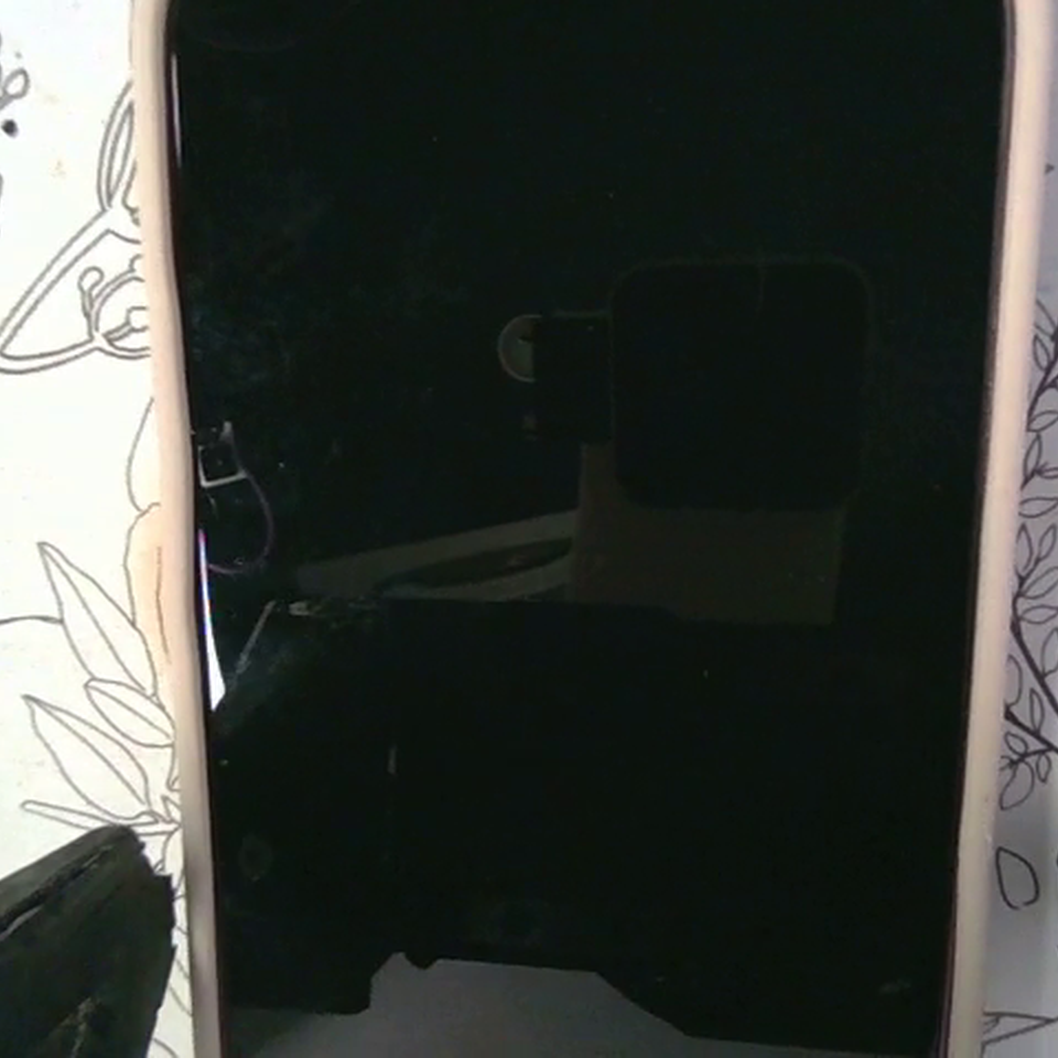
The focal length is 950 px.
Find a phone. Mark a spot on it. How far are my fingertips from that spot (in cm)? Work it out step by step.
Where the fingertips would meet: pixel (618, 874), depth ≈ 9.5 cm
Phone: pixel (591, 303), depth ≈ 8.6 cm
Ahead = object depth − fingertip depth = 8.6 − 9.5 = -0.9 cm
Right of the fingertips ≈ -0.3 cm
Down from the fingertips ≈ -5.5 cm
Straight-line distance = √(ahead² + right² + down²) = √((-0.9)² + (-0.3)² + (-5.5)²) = 5.6 cm
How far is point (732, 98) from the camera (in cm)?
8.2
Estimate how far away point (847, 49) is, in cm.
8.1
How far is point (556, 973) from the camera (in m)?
0.10
